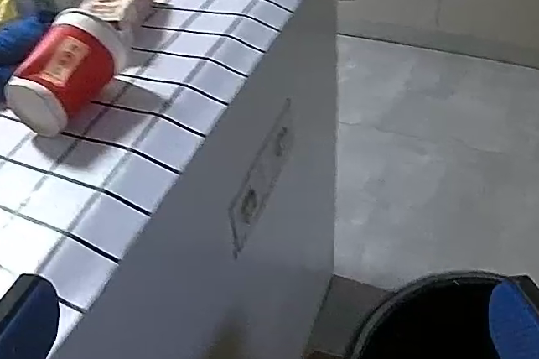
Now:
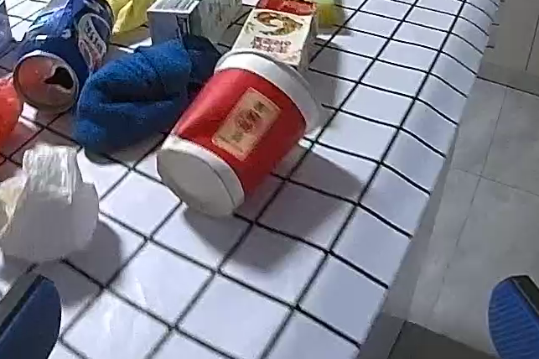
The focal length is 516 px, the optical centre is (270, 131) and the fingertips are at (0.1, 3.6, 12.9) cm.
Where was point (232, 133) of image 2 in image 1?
[54, 69]
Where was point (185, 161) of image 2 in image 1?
[23, 95]
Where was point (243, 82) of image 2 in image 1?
[64, 33]
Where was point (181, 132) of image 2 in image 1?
[19, 73]
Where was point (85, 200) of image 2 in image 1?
out of view
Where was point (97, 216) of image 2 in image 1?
out of view
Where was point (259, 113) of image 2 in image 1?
[73, 52]
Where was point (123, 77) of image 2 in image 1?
out of view
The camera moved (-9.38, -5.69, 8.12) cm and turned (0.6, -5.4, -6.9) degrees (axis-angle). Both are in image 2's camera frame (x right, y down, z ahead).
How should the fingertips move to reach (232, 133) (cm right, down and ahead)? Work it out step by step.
Same point in image 1: (54, 69)
Lens distortion: too large to triangulate
Depth: about 27.0 cm
Right of the camera = (x - centre x) * depth / focal length = (232 - 270) * 27.0 / 516 = -2.0 cm
Down from the camera = (y - centre y) * depth / focal length = (133 - 131) * 27.0 / 516 = 0.1 cm
Offset = (right, down, depth) - fingertips = (-2.0, 0.1, 27.0) - (0.1, 3.6, 12.9) = (-2.1, -3.5, 14.1) cm
Would closing now pinch that exact spot? no
